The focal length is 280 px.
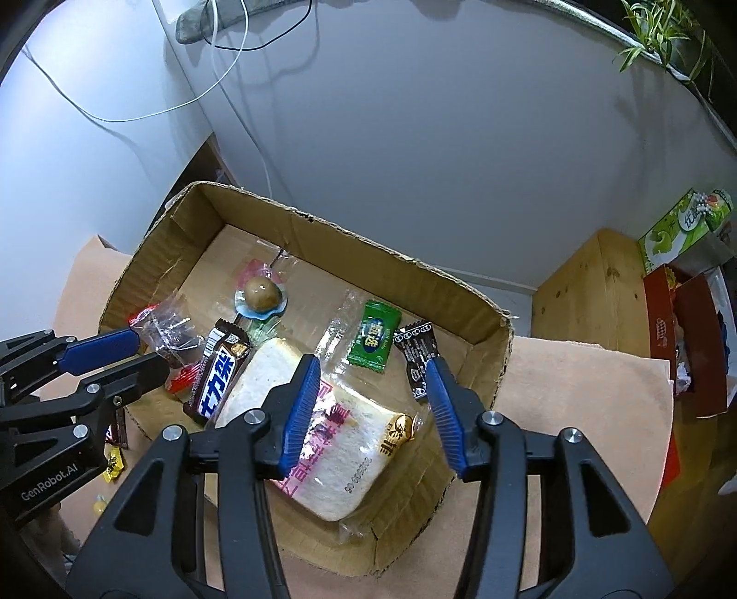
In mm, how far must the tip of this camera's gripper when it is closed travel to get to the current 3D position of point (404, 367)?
61

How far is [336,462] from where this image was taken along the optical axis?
13.3cm

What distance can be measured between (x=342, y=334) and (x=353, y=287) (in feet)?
0.118

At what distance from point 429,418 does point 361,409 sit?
5.5 centimetres

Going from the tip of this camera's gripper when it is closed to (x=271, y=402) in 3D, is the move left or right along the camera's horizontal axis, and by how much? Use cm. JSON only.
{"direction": "left", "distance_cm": 3.4}

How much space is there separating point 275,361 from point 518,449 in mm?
141

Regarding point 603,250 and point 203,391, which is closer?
point 203,391

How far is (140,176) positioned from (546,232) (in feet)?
2.984

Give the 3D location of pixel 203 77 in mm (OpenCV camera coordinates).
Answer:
(-341, -435, 377)

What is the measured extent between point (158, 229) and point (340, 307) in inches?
6.41

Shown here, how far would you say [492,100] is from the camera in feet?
1.162

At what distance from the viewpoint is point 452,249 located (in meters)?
0.799

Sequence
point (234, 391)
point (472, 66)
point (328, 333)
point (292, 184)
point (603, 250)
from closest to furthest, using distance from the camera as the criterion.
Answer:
1. point (234, 391)
2. point (328, 333)
3. point (472, 66)
4. point (603, 250)
5. point (292, 184)

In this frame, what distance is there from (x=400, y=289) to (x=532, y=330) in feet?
2.795

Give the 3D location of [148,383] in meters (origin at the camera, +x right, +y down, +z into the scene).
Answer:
(-0.112, 0.047, 0.105)

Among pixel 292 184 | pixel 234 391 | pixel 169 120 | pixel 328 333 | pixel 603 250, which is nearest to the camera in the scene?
pixel 234 391

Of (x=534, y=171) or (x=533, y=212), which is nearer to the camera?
(x=534, y=171)

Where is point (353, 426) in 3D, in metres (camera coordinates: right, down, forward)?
(-0.010, 0.073, 0.141)

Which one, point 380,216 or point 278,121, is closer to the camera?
point 278,121

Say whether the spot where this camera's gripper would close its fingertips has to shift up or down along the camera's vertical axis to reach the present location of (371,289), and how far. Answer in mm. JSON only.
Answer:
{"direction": "up", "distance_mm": 38}

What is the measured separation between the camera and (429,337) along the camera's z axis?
0.183m

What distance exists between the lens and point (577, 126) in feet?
1.078

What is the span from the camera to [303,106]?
1.478 feet

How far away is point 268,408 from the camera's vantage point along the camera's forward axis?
84mm

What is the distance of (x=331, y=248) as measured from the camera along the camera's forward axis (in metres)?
0.181

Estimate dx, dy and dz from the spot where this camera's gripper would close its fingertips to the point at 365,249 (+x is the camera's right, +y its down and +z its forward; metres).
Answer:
(-0.004, -0.060, 0.032)

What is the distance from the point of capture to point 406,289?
0.570 feet
